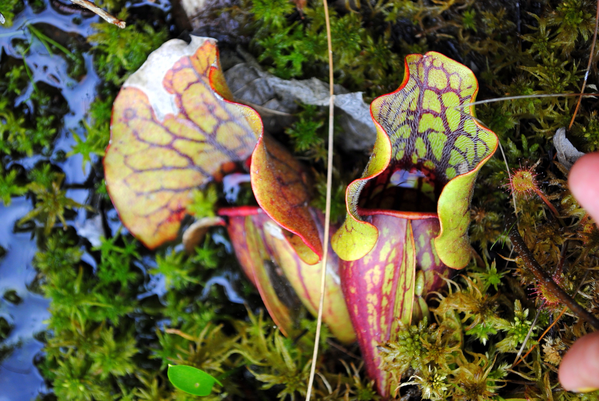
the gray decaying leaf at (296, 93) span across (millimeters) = 23
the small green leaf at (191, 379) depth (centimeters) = 15.5
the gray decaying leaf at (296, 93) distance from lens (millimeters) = 179
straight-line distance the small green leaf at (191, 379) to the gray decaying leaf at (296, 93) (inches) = 4.5
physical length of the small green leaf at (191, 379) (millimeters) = 19
